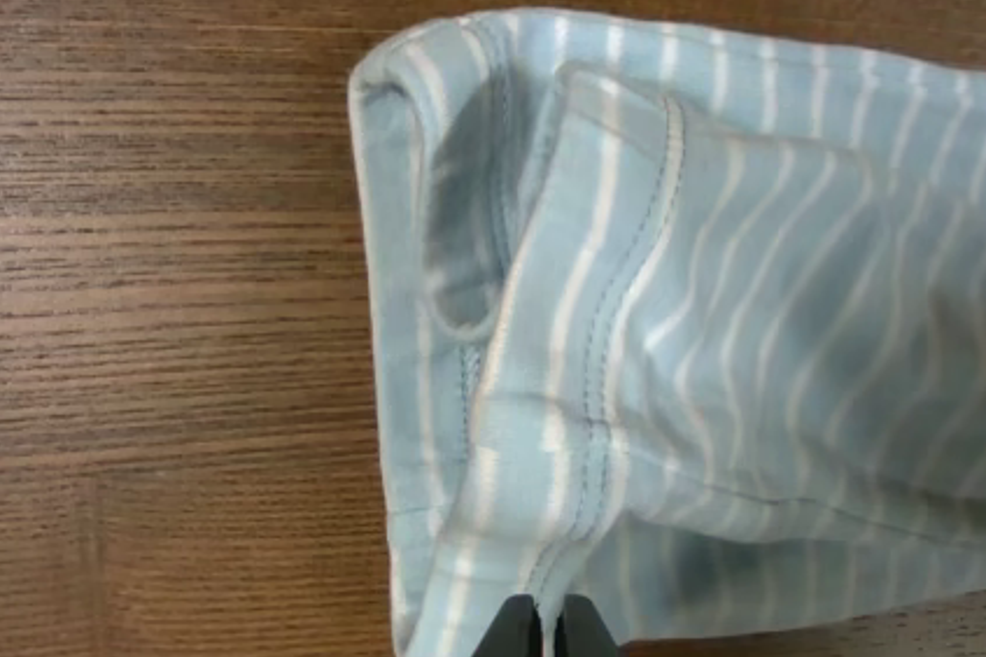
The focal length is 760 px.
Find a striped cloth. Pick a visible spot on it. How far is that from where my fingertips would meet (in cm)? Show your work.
Where the fingertips would meet: pixel (549, 633), depth ≈ 9.5 cm
Striped cloth: pixel (837, 308), depth ≈ 15.3 cm
Forward = object depth - fingertip depth = 15.3 - 9.5 = 5.8 cm
Right of the fingertips ≈ 5.8 cm
Down from the fingertips ≈ -4.5 cm
Distance = sqrt(forward^2 + right^2 + down^2) = sqrt(5.8^2 + 5.8^2 + (-4.5)^2) = 9.4 cm
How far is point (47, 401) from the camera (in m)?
0.14
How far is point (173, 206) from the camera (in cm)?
13.8
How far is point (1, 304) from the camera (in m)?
0.14
